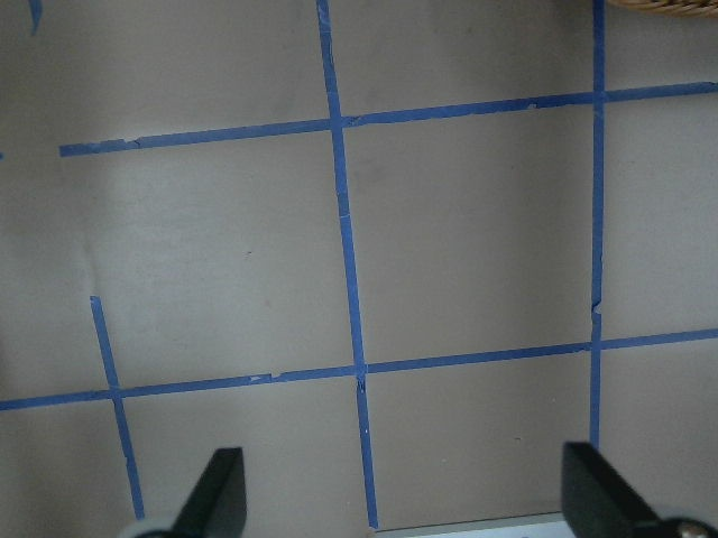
**What's the range from the camera to the surface at <541, 46>? Answer in mm.**
455 mm

**Where along the depth axis is the surface at <370, 105>, counting from the camera? Answer in mm.**
463 mm

**Is the separation between the surface at <683, 166> and the camera under 850 mm? Yes or no?**
yes

**The surface at <47, 489> vs the surface at <531, 103>, which is nearer the lens?**
the surface at <531, 103>

**Let me know the depth of the surface at <600, 248>. Answer in mm.**
498 mm

**Range to the surface at <476, 433>? Answer in mm.**
540 mm

**how far is it the surface at <370, 105> to the surface at <531, 103>
Answer in mm.**
143 mm

